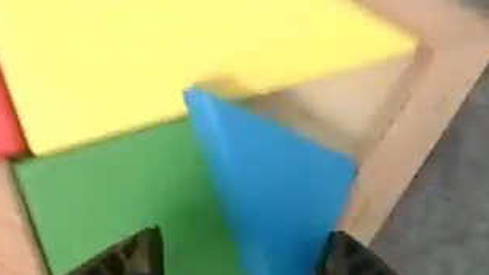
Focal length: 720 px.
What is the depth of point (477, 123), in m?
0.136
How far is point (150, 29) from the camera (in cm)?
12.4
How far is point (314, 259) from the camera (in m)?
0.127
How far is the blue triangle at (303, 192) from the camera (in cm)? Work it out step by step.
True size ≈ 2.4 cm
Edge pixels: (228, 219), (354, 175)
Size in pixels = √((354 − 228)² + (219 − 175)²) = 133 px
Depth = focal length × true size ÷ size in pixels = 720 × 2.4 ÷ 133 = 13.0 cm
